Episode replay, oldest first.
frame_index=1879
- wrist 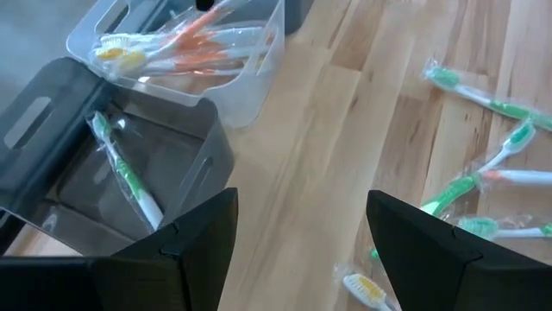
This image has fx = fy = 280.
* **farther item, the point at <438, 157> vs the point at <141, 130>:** the point at <141, 130>
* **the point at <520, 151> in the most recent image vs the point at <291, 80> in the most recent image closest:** the point at <520, 151> in the most recent image
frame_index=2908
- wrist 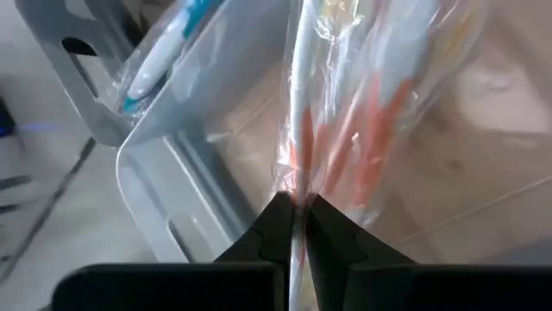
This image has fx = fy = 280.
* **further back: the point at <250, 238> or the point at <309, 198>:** the point at <309, 198>
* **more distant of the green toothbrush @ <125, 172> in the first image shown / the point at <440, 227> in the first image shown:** the green toothbrush @ <125, 172> in the first image shown
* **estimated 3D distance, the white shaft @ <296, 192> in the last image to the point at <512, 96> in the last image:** 10.5 cm
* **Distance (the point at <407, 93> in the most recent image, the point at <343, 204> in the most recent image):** 6.2 cm
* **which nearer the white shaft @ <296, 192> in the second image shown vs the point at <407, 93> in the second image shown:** the white shaft @ <296, 192> in the second image shown
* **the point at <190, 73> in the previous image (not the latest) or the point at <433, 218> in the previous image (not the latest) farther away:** the point at <190, 73> in the previous image (not the latest)
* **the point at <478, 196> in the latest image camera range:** 13.5 cm
